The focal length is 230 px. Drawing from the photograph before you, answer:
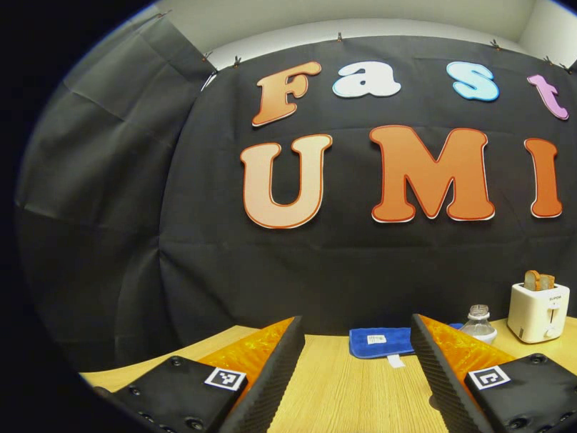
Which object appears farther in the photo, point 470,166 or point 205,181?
point 205,181

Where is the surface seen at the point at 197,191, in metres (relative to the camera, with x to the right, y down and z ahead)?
(-0.329, -0.100, 0.766)

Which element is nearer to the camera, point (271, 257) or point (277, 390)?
point (277, 390)

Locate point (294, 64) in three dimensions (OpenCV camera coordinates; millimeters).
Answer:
(-33, -703, 754)

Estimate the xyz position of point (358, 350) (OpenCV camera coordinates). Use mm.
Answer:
(157, 400, 483)

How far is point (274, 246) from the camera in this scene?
69.4cm

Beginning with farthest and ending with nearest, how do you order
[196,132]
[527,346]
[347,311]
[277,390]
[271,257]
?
[196,132] → [271,257] → [347,311] → [527,346] → [277,390]

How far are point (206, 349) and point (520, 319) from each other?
861mm

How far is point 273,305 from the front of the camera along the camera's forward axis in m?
0.689

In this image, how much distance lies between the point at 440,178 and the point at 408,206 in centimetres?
13.0

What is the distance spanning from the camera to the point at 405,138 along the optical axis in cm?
55.9

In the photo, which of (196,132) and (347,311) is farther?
(196,132)

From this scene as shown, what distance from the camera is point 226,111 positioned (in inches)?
31.79

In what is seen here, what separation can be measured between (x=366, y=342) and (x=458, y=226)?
450 millimetres

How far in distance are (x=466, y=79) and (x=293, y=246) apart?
91.1 centimetres

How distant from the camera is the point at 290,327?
136 millimetres

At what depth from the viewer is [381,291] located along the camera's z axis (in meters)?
0.575

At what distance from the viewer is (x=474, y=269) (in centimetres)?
46.6

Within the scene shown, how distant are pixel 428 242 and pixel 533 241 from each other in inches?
13.91

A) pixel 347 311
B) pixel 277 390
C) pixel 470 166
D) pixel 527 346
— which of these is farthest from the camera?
pixel 347 311

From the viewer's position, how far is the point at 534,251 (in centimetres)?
35.9

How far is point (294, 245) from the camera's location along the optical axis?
67.5 centimetres

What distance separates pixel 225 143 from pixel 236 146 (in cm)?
5.1
